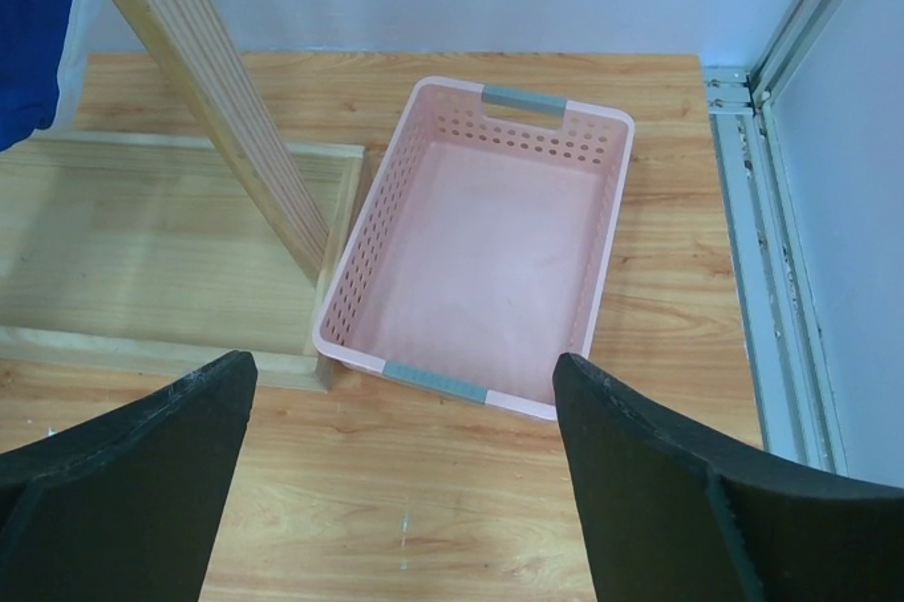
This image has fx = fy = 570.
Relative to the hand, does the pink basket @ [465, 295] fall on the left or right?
Right.
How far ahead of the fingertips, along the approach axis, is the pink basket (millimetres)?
268 mm.
